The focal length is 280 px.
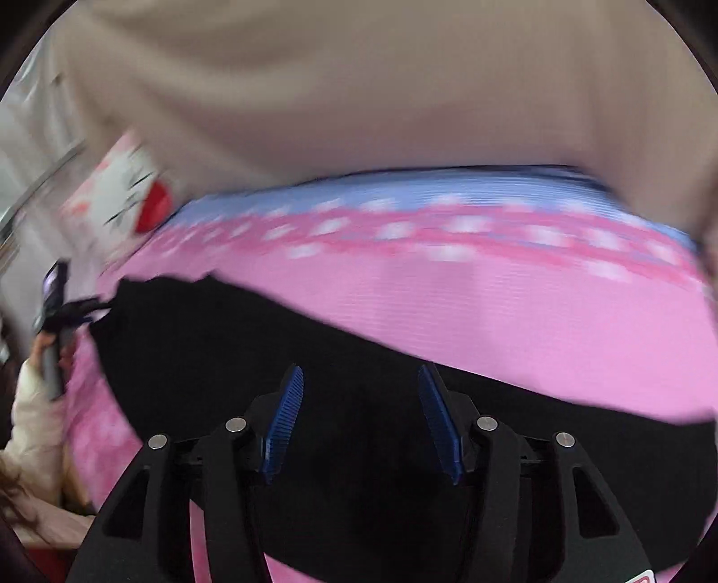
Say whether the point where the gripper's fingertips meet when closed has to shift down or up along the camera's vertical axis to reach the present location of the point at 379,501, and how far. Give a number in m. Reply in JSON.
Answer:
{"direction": "down", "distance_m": 0.088}

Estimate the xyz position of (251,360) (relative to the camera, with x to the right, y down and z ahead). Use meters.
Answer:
(-0.101, 0.056, 0.228)

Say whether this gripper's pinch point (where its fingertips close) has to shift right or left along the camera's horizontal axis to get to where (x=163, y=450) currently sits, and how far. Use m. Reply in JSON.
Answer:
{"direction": "left", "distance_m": 0.062}

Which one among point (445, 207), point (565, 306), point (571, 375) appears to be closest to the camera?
point (571, 375)

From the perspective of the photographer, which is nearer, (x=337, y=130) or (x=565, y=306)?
(x=565, y=306)

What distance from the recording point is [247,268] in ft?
1.135

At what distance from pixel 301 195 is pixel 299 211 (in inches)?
2.55

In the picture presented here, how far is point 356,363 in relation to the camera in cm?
21.0

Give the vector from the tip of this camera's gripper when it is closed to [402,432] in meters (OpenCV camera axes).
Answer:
(0.024, 0.052, 0.036)

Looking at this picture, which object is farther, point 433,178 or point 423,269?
point 433,178

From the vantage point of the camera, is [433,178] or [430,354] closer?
[430,354]

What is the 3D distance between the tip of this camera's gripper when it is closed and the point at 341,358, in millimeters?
89

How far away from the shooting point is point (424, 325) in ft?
0.745

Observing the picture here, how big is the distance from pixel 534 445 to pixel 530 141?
0.393 meters

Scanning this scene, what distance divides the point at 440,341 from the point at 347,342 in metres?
0.076

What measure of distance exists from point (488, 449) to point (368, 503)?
0.370ft

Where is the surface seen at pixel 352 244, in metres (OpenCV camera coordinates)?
(-0.014, -0.066, 0.335)

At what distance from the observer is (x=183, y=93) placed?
318 millimetres

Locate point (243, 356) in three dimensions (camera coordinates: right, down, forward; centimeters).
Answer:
(-11.1, 5.4, 23.3)

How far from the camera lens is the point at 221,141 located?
1.367ft

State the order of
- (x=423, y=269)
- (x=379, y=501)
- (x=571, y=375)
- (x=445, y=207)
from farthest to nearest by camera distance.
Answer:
(x=445, y=207) → (x=423, y=269) → (x=571, y=375) → (x=379, y=501)

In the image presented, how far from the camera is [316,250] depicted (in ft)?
1.122

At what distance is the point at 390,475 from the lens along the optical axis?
0.482ft

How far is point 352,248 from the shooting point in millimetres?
328

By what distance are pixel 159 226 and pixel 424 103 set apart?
0.725 meters

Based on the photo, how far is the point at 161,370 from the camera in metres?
0.233

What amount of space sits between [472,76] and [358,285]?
30.1 cm
